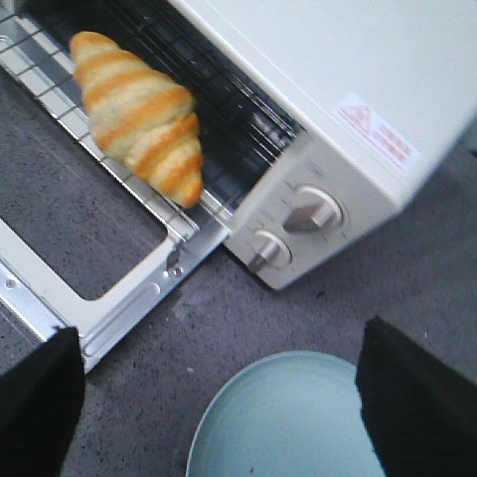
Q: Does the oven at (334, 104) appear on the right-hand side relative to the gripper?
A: Yep.
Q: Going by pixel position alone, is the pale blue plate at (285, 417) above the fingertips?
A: Nope.
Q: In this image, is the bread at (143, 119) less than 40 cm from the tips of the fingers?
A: Yep.
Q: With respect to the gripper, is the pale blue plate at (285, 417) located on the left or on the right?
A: Right, as far as I can tell.
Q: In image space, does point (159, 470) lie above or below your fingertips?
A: In the photo, point (159, 470) is below the fingertips.
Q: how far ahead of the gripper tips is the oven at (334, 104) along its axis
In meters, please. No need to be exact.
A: Looks like 0.18 m.
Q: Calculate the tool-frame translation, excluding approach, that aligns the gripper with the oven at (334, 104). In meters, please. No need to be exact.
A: Move the gripper 0.06 m right and 0.04 m up.
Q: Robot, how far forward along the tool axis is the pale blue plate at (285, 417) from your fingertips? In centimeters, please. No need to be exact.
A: Roughly 21 cm.
